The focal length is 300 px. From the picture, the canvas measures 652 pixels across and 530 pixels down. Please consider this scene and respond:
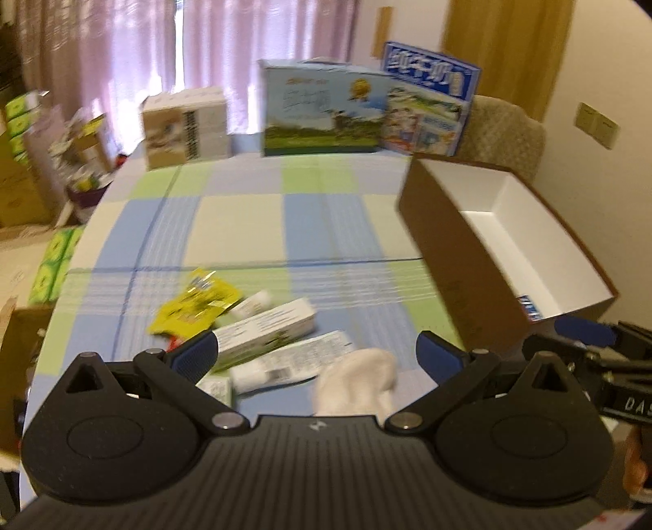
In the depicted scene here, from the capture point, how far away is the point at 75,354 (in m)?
0.259

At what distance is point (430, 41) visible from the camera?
0.630 metres

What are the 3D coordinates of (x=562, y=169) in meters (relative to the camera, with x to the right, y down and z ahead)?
(0.814, -0.299, 0.734)

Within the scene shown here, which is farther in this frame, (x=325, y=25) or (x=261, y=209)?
(x=325, y=25)

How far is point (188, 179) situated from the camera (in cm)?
52.8

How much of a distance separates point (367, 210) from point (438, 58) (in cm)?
40.3

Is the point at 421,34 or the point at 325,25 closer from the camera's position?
the point at 421,34

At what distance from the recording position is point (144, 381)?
76mm

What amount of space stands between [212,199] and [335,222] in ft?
0.697

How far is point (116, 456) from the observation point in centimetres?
4.0

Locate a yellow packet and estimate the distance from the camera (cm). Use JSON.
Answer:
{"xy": [192, 306], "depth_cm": 31.7}

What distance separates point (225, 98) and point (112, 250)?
1.165 feet

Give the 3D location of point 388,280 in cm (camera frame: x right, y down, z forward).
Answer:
(9.6, 2.8, 40.9)

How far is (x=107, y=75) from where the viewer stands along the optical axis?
3.379 ft

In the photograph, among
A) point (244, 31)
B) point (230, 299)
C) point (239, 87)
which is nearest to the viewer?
point (230, 299)

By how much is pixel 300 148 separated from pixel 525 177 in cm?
79.6

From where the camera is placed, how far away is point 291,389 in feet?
0.933

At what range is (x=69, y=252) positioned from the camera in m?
0.580
